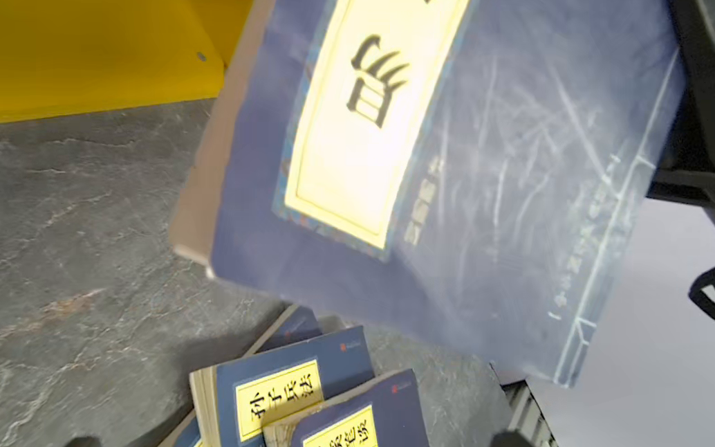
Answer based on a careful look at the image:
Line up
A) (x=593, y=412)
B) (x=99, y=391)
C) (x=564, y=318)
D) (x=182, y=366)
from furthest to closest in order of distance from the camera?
1. (x=593, y=412)
2. (x=182, y=366)
3. (x=99, y=391)
4. (x=564, y=318)

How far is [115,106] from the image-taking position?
13.13 inches

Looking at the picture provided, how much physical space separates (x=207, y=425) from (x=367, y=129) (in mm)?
238

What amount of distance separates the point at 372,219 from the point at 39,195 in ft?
0.843

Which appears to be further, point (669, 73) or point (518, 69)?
point (669, 73)

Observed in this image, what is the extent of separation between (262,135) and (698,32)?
13.6cm

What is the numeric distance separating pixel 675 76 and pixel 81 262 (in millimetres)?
299

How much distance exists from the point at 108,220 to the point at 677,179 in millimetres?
304

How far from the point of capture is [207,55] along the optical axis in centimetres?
43.8

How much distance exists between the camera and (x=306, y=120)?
0.308 feet

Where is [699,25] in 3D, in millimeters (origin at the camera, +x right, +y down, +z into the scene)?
(96, -53, 148)

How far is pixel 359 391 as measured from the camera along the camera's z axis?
0.369 metres

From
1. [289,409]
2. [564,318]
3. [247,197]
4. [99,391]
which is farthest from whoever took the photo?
[289,409]

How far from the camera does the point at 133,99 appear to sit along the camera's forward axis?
343 millimetres

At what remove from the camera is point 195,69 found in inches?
16.33

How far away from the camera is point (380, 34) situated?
0.102 meters

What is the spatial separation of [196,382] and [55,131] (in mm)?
184

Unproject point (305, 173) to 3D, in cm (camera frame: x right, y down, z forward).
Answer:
(-1.1, -1.0, 9.5)

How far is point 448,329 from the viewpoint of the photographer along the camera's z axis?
124mm

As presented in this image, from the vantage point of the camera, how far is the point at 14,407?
8.54 inches

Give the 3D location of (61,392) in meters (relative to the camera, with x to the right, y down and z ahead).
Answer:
(-0.161, 0.086, 0.237)

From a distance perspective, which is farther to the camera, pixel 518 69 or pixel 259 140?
pixel 518 69

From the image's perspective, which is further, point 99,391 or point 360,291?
point 99,391
